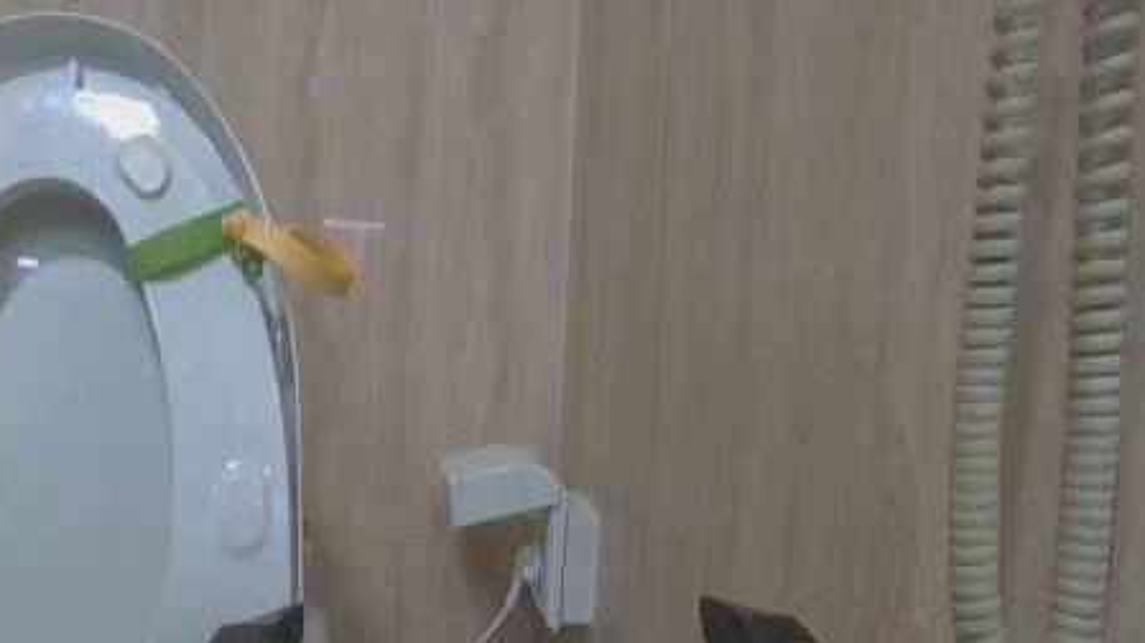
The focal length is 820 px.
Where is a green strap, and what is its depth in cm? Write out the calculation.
Location: (197, 241)
Edge pixels: (127, 268), (222, 231)
Span in pixels = √((222 - 127)² + (268 - 231)²) = 102 px
Real span ≈ 7.1 cm
Depth = focal length × real span / span in pixels = 820 × 7.1 / 102 = 57.1 cm
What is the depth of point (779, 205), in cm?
54.4
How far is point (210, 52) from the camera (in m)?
0.89
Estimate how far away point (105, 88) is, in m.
0.65
